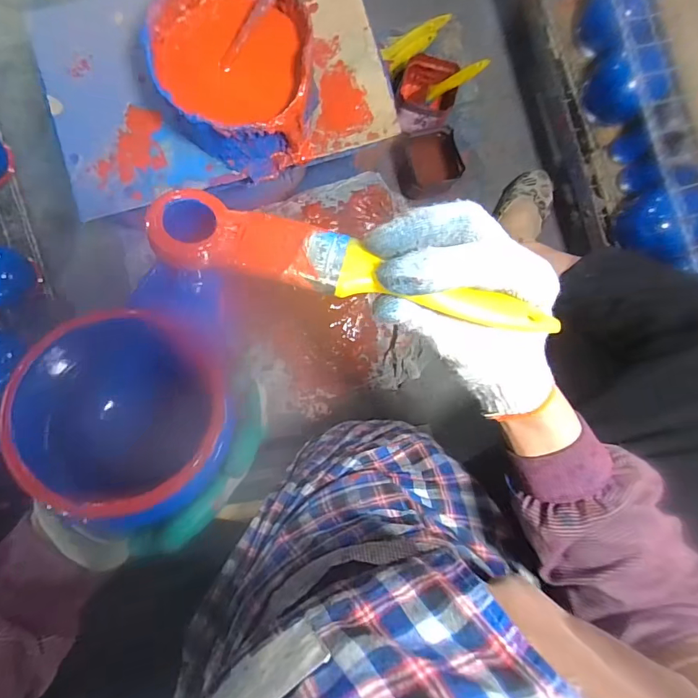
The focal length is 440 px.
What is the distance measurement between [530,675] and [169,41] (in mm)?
572

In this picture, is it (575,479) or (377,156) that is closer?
(575,479)

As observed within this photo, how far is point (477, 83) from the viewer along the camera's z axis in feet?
2.372

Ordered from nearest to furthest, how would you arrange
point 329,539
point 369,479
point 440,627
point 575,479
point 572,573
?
point 440,627 < point 575,479 < point 572,573 < point 329,539 < point 369,479

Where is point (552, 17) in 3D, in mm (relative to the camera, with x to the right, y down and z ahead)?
(300, -493, 626)

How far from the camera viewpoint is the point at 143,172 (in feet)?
1.554

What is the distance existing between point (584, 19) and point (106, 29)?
651mm

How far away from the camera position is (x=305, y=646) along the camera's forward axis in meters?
0.226

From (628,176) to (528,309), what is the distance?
55.3cm

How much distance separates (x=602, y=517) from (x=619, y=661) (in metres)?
0.079

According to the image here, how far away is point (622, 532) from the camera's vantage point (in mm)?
304

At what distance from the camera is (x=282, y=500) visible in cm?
44.0

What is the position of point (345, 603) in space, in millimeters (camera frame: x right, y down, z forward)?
(-3, 136, 250)

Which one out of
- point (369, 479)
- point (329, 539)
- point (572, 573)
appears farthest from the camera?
point (369, 479)

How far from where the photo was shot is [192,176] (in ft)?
1.565

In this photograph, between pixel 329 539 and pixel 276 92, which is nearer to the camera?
pixel 329 539

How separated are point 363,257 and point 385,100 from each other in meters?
0.357

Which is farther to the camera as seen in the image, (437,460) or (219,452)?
(437,460)

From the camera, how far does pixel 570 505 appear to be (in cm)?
30.6

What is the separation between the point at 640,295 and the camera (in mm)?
483

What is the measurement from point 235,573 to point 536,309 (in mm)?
335

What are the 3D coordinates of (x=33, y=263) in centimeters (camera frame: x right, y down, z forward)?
(-52.8, -14.4, 68.9)

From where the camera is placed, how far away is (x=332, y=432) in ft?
1.748
